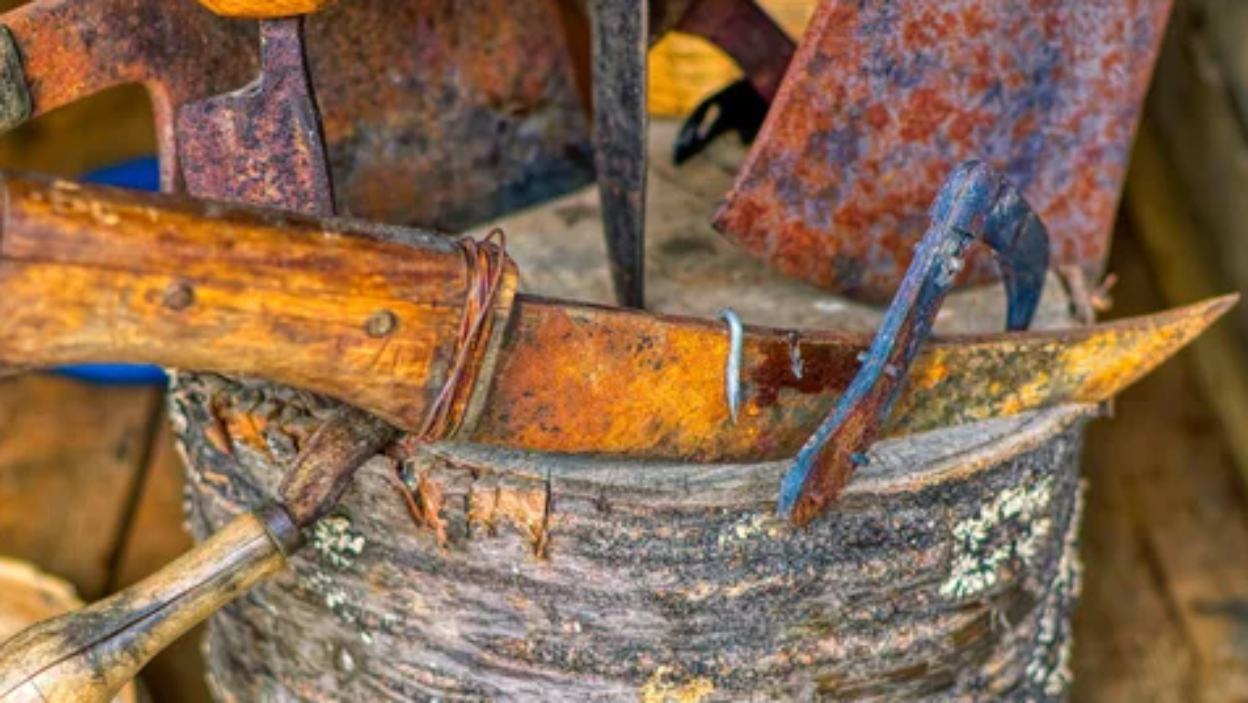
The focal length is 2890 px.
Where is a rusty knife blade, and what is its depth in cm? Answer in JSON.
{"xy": [780, 381], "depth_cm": 63.6}
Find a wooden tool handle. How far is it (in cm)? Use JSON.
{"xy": [158, 287], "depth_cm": 55.1}
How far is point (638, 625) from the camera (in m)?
0.663
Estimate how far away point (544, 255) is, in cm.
75.1
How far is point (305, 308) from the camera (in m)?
0.569
